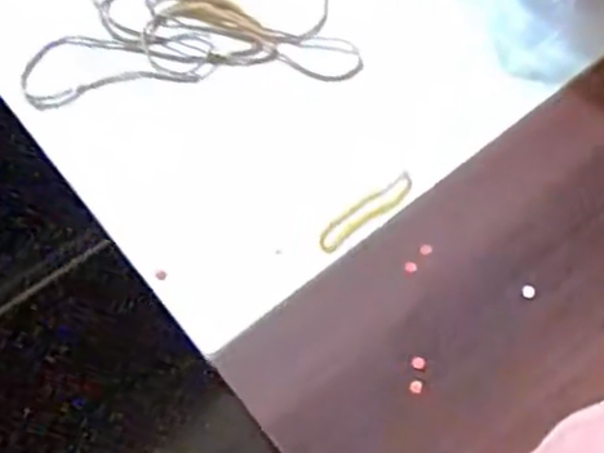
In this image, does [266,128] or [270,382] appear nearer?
[270,382]

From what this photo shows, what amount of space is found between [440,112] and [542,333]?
12.2cm

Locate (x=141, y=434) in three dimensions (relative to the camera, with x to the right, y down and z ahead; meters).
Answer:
(-0.064, 0.084, 0.363)

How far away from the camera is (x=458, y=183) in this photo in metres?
0.405

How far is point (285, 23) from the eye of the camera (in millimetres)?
451

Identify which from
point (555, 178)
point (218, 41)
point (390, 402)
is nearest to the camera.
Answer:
point (390, 402)

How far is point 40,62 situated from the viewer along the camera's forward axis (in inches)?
17.90

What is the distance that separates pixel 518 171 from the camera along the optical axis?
1.326ft

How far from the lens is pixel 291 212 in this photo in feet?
1.317

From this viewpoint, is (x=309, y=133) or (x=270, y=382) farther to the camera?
(x=309, y=133)

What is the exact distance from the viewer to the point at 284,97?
17.02 inches

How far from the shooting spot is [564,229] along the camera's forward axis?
0.388 m

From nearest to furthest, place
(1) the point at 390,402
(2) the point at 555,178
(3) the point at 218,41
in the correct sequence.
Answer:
(1) the point at 390,402
(2) the point at 555,178
(3) the point at 218,41

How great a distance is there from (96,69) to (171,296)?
13.6 centimetres

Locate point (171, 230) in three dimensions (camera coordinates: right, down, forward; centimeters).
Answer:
(-5.9, 0.1, 40.1)

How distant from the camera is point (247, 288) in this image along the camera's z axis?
0.386 metres

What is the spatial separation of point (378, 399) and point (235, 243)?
97mm

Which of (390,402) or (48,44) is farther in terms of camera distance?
(48,44)

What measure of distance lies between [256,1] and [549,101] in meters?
0.164

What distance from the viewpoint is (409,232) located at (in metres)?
0.393

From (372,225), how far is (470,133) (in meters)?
0.072

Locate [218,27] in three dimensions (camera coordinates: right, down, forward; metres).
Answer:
(-0.044, -0.105, 0.454)

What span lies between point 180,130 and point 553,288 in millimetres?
193
